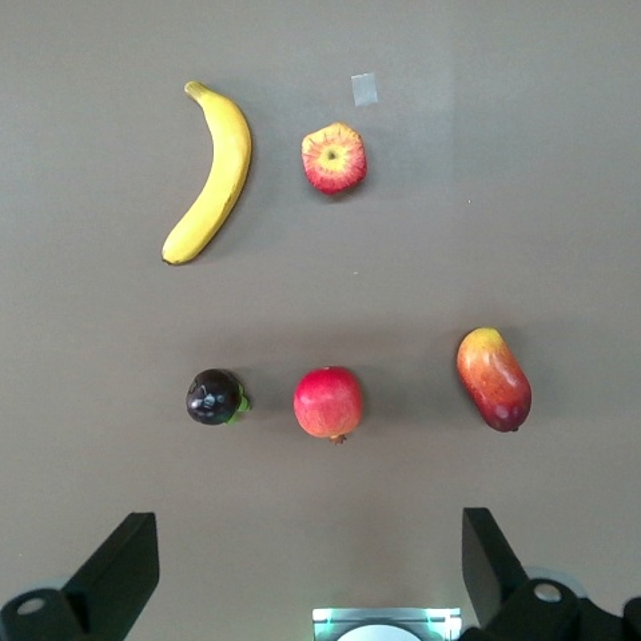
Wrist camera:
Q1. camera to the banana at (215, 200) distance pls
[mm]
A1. 543 mm.

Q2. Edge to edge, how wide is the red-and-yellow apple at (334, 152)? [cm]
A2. 6.0 cm.

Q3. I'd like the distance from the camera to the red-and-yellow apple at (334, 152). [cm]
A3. 49.9 cm.

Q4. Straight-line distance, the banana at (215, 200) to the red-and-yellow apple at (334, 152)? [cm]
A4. 13.8 cm.

